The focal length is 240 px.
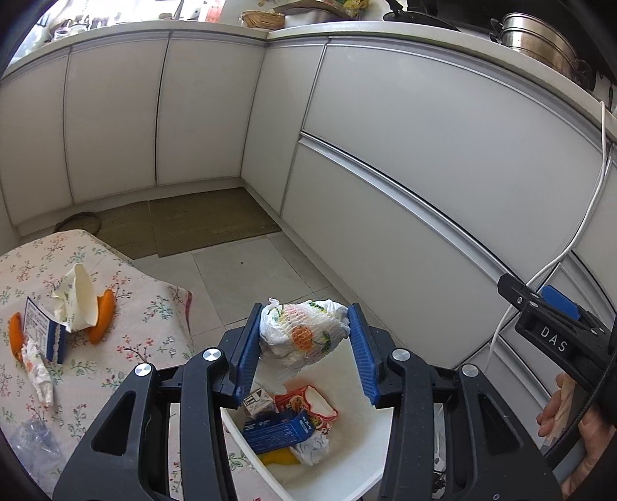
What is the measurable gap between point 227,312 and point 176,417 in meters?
0.434

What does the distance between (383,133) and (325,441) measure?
0.643m

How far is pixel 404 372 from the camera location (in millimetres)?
66

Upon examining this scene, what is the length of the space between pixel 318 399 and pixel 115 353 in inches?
14.41

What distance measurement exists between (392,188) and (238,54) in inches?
31.48

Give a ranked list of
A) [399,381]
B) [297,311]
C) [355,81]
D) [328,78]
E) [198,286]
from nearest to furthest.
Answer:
[399,381] → [297,311] → [355,81] → [328,78] → [198,286]

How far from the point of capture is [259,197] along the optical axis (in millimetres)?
1029

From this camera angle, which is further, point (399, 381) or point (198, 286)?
point (198, 286)

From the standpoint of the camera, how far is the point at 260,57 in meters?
0.715

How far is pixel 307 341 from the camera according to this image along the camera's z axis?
0.335 feet

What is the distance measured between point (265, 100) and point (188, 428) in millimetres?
977

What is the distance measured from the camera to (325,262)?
72.3cm

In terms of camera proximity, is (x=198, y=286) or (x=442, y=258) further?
(x=198, y=286)

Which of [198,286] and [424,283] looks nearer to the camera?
[424,283]

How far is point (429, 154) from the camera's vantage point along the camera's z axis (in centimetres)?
39.5

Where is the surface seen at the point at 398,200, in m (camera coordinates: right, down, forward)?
(0.191, -0.109, 0.475)

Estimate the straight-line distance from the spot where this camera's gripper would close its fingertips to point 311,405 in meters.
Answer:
0.361

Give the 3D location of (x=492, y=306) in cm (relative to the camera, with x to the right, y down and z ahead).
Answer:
(34.9, 10.4, 34.4)

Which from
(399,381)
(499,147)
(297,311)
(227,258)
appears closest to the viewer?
(399,381)

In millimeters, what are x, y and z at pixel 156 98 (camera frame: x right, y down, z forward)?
(-553, -562, 599)

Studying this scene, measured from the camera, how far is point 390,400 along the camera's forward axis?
0.062 metres

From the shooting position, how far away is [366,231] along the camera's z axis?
0.567 meters

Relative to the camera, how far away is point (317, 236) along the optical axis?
0.720 metres

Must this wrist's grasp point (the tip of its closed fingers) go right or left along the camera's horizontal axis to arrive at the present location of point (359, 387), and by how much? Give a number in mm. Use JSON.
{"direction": "right", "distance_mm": 86}

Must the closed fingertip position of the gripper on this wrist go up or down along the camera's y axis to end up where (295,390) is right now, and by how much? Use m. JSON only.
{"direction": "down", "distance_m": 0.244}

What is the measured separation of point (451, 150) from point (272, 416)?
604 millimetres

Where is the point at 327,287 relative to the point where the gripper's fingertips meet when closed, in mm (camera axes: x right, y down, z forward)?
(63, 82, 644)
